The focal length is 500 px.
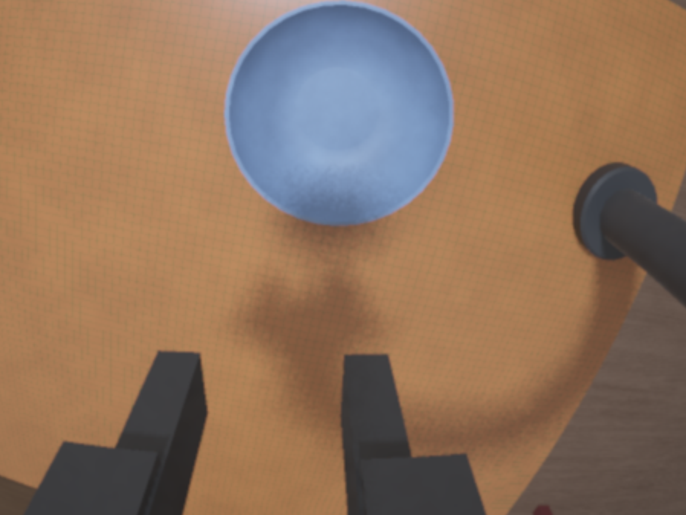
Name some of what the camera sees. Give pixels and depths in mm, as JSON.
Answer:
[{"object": "bowl", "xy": [339, 112], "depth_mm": 373}]

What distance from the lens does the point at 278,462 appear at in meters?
0.527

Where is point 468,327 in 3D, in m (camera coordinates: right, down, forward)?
(0.120, 0.067, 0.466)

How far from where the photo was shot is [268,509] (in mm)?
564

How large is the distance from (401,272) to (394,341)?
2.84 inches

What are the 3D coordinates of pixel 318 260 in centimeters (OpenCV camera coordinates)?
(-2.1, 0.3, 42.7)

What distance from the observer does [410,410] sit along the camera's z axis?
0.504 m

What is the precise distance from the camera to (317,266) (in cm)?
43.0

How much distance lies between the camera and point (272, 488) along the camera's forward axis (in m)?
0.546

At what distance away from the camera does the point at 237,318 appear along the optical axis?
1.465 feet

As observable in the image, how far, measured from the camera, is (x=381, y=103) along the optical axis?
1.219 feet

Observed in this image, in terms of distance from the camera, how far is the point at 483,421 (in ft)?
1.703
